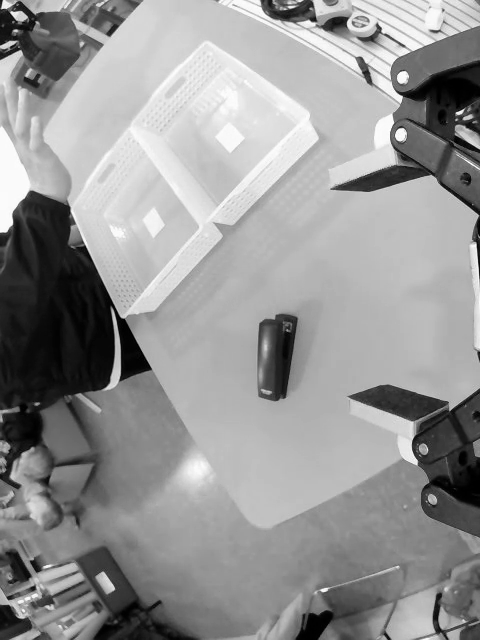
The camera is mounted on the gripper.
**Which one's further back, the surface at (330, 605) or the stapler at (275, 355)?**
the surface at (330, 605)

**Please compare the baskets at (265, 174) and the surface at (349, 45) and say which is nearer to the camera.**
the baskets at (265, 174)

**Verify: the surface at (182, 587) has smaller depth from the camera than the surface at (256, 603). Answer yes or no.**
no

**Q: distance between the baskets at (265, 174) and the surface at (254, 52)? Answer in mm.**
290 mm

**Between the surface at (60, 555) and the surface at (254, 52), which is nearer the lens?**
the surface at (254, 52)

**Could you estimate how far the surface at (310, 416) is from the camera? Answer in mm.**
501 mm

